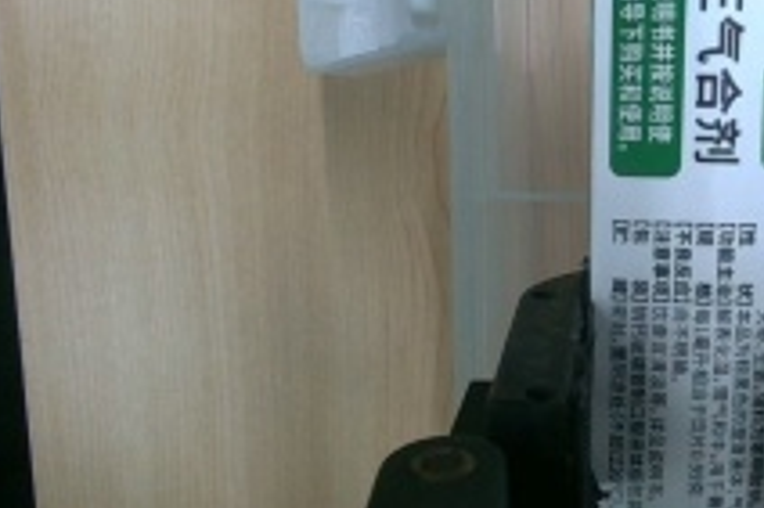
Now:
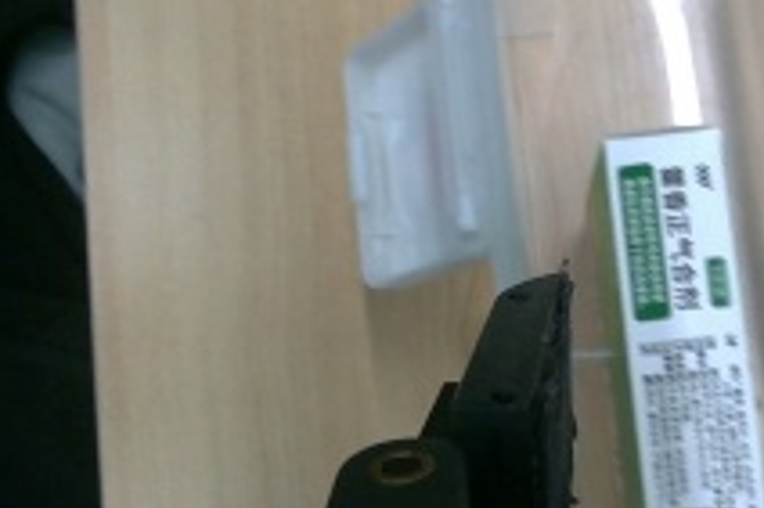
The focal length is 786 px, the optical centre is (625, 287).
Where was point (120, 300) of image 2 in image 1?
[27, 46]
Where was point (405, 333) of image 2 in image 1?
[366, 129]
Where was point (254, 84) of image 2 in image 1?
out of view
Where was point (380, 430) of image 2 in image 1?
[331, 238]
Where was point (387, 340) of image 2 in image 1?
[344, 135]
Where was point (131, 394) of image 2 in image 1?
[44, 160]
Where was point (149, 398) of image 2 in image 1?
[65, 167]
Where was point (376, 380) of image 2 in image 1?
[329, 180]
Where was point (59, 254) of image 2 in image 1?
out of view
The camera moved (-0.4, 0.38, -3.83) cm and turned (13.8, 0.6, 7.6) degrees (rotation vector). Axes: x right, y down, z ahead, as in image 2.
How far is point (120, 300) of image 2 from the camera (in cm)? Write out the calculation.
Match in image 1: (27, 46)
Lens distortion: small
Without the rotation = (27, 46) rotated by (-13.8, -0.6, -7.6) degrees = (19, 319)
Parallax in x = 19 - 120 = -101 px
Pixels from centre = 19 - 625 = -606 px
Depth = (focal length * move right - pixels from centre * move ahead) / parallax = (786 * (-0.4) - (-606) * (-3.83)) / (-101) = (-314.4 - 2320.98) / (-101) = -2635.38 / (-101) = 26.1 cm
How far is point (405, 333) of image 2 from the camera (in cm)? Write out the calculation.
Match in image 1: (366, 129)
Lens distortion: small
Without the rotation = (366, 129) rotated by (-13.8, -0.6, -7.6) degrees = (354, 355)
Parallax in x = 354 - 405 = -51 px
Pixels from centre = 354 - 625 = -271 px
Depth = (focal length * move right - pixels from centre * move ahead) / parallax = (786 * (-0.4) - (-271) * (-3.83)) / (-51) = (-314.4 - 1037.93) / (-51) = -1352.33 / (-51) = 26.5 cm
